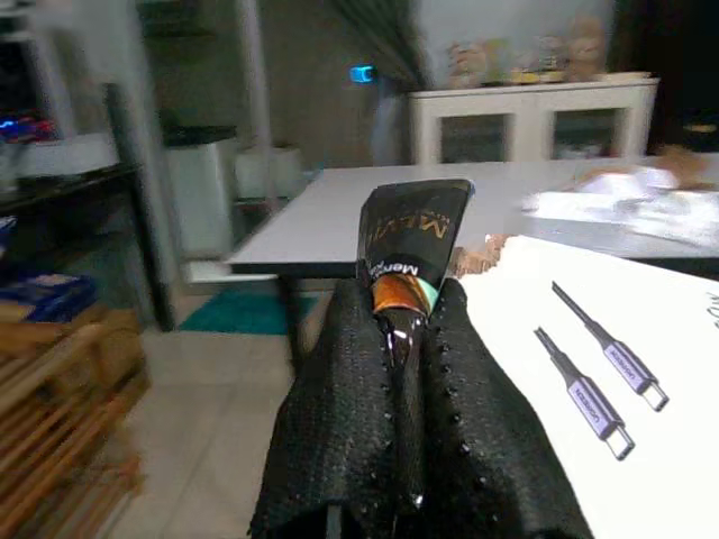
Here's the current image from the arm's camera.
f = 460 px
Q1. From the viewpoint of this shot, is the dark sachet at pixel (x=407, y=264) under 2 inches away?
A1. nope

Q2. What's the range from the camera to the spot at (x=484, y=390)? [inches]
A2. 2.5

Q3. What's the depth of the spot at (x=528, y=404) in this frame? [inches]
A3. 2.5

